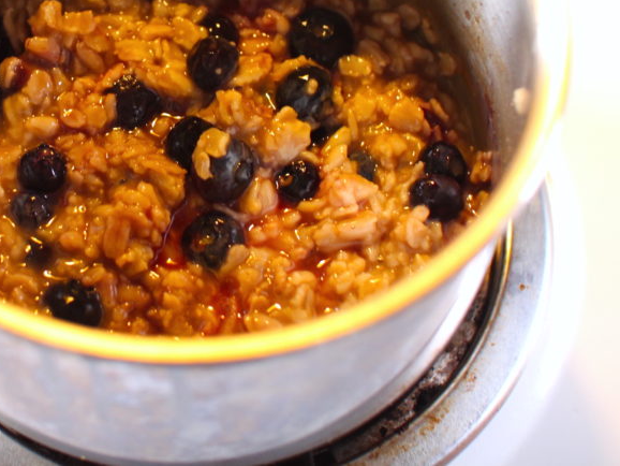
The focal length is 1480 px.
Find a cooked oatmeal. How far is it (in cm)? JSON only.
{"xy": [177, 144], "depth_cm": 37.1}
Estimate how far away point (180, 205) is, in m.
0.370
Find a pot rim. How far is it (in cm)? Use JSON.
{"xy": [191, 347], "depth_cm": 26.9}
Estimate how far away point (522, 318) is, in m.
0.357
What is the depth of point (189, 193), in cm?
37.0
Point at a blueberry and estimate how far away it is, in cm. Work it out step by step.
Position in the image: (229, 174)
Opposite edges: (206, 200), (249, 147)
Size in pixels = √((249 − 206)² + (200 − 147)²) = 68 px
Real size ≈ 1.7 cm
Distance = focal length × real size / size in pixels = 1480 × 1.7 / 68 = 37.0 cm
